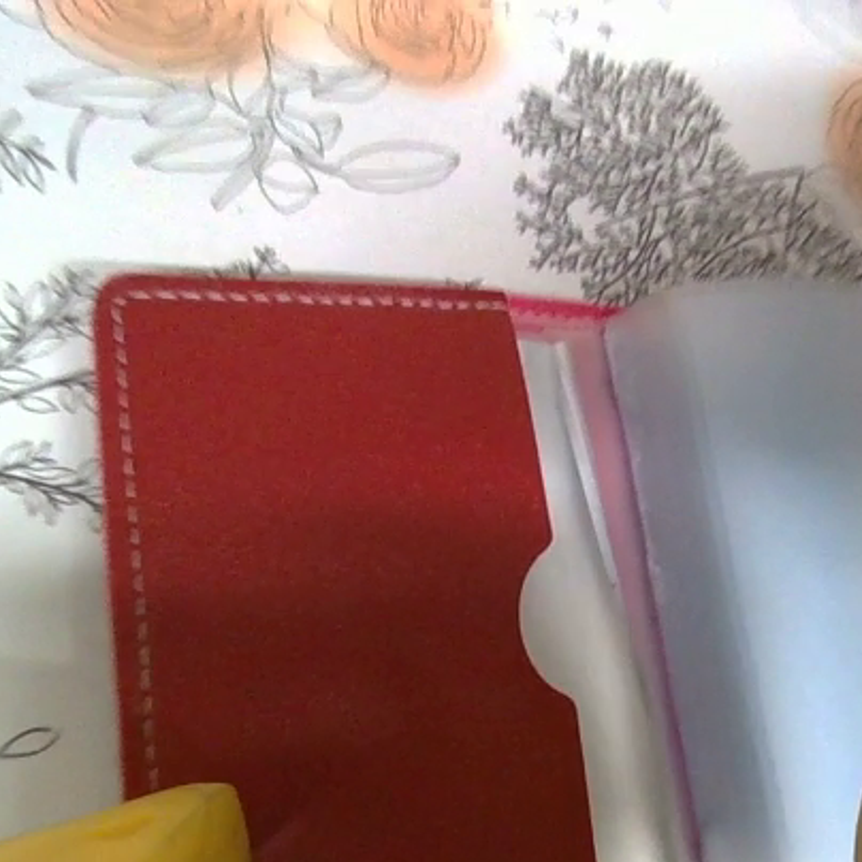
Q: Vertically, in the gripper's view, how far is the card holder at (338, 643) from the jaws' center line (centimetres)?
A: 0.9 centimeters up
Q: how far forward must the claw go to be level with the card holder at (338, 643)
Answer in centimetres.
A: 2.1 centimeters
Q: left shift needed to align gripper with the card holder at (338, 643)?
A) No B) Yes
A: B
